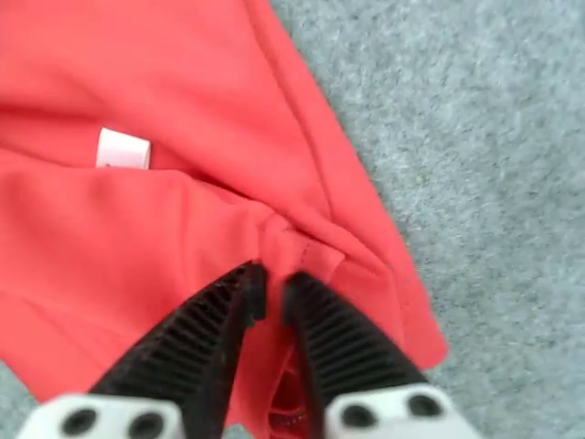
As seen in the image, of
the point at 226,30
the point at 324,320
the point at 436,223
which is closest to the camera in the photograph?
the point at 324,320

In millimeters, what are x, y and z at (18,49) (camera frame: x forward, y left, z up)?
(122, 79, 48)

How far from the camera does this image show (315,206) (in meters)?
0.14

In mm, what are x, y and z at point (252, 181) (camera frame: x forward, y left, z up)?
(132, 11, 10)

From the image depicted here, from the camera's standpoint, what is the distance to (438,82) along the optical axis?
13.8 cm

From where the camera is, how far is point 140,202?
0.14m

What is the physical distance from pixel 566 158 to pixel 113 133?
155 mm

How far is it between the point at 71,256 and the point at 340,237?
0.09 meters

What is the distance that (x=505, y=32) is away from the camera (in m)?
0.13

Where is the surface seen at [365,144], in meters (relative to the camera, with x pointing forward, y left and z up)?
(0.144, -0.027, 0.024)

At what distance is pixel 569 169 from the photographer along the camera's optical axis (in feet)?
0.49

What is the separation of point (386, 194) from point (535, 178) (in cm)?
5.4

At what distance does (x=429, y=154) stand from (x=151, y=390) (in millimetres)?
114

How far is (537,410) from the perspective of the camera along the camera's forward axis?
192 mm

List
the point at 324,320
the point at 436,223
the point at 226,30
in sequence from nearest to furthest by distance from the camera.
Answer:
the point at 324,320 < the point at 226,30 < the point at 436,223

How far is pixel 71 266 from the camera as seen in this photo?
0.457 feet

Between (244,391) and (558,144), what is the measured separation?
139mm

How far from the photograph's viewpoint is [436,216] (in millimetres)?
154

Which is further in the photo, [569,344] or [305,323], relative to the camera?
[569,344]

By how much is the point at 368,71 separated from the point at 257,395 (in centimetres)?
11.5

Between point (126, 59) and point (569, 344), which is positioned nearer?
point (126, 59)

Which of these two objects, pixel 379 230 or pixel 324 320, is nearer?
pixel 324 320

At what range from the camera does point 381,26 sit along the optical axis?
0.13 meters
